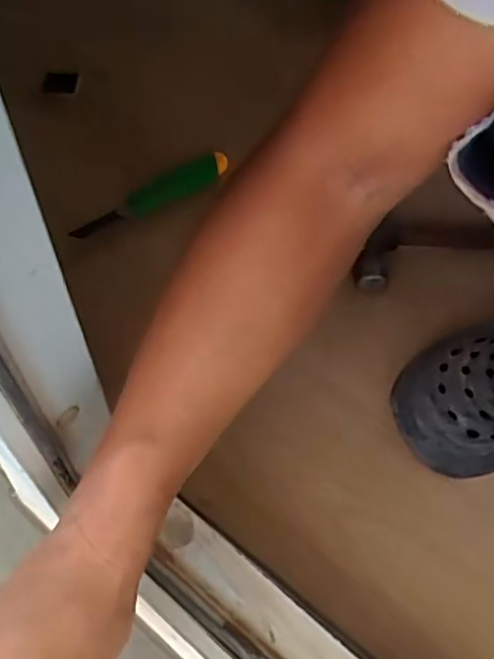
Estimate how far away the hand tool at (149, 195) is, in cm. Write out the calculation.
Edge pixels: (68, 233), (228, 167)
Physical size parallel to the image plane ≈ 19.9 cm
Apparent size = √((228 - 68)² + (233 - 167)²) = 173 px
Focal length ≈ 650 px
Distance from the camera = focal length · physical size / apparent size = 650 · 19.9 / 173 = 74.8 cm
